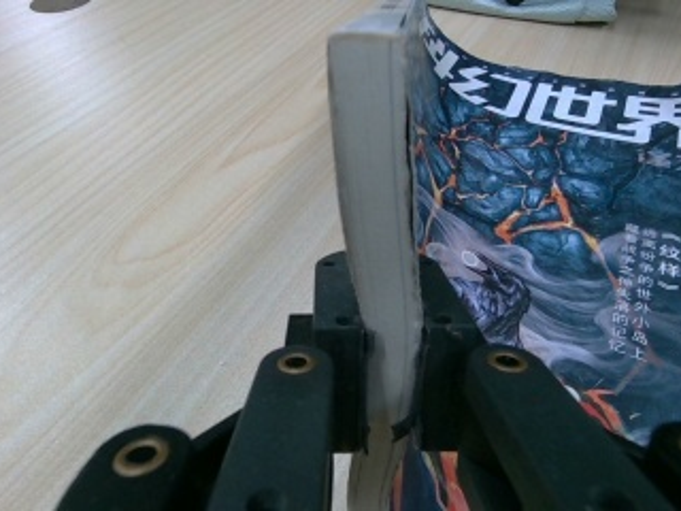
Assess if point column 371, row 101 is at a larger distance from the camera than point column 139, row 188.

no

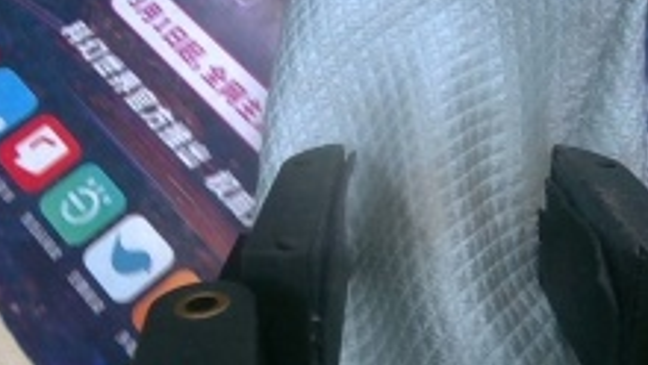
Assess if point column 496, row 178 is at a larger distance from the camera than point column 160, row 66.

no

